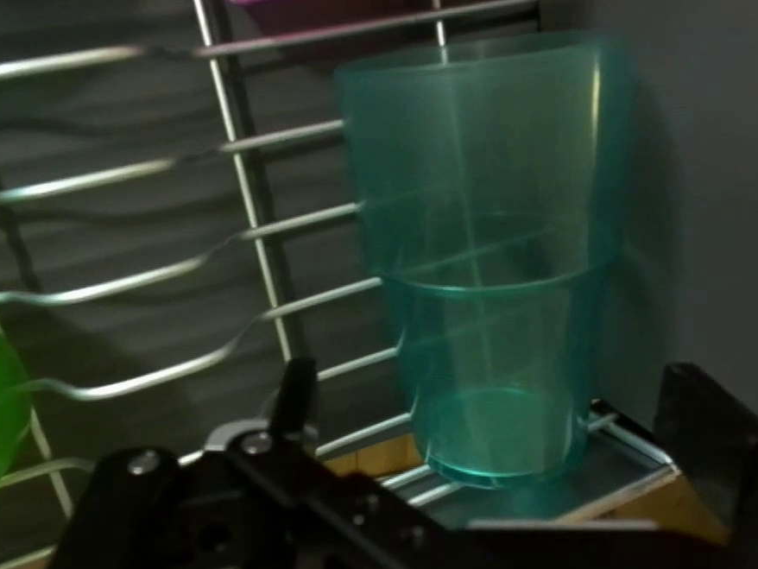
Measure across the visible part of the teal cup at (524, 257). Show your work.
Actual span ≈ 7.4 cm
Edge pixels: (379, 278), (618, 245)
Span in the image = √((618 - 379)² + (278 - 245)²) = 241 px
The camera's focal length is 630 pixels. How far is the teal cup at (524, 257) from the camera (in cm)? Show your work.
Depth = focal length × actual span / span in the image = 630 × 7.4 / 241 = 19.3 cm
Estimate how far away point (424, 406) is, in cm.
22.1
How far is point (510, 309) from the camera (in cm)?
19.3
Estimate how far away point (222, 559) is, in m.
0.116
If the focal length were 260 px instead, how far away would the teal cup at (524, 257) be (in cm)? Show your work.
Depth = focal length × actual span / span in the image = 260 × 7.4 / 241 = 8.0 cm
